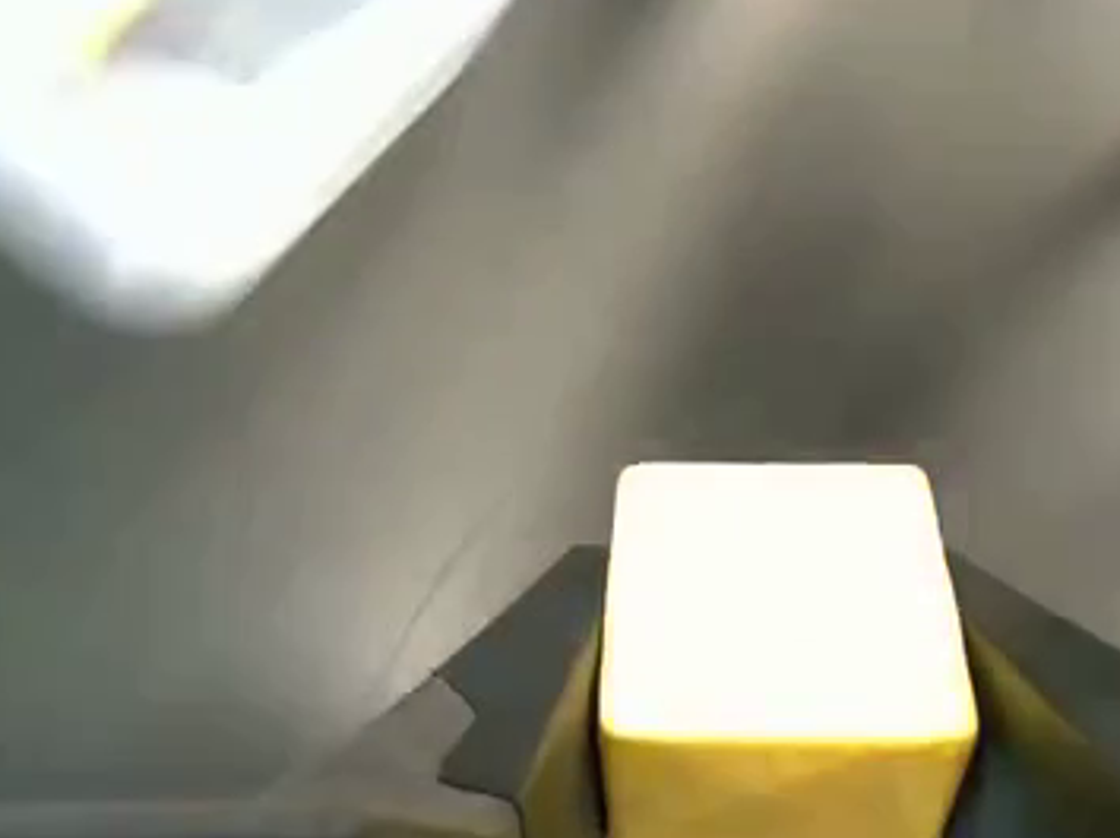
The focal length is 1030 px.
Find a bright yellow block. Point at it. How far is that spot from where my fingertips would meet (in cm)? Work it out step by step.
Where the fingertips would meet: pixel (768, 592), depth ≈ 11.0 cm
Bright yellow block: pixel (786, 690), depth ≈ 7.9 cm
Ahead = object depth - fingertip depth = 7.9 - 11.0 = -3.1 cm
Right of the fingertips ≈ -0.1 cm
Down from the fingertips ≈ 0.2 cm
Distance = sqrt(ahead^2 + right^2 + down^2) = sqrt((-3.1)^2 + (-0.1)^2 + 0.2^2) = 3.1 cm
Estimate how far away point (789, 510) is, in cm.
9.2
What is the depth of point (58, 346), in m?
0.209
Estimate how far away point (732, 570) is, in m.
0.087
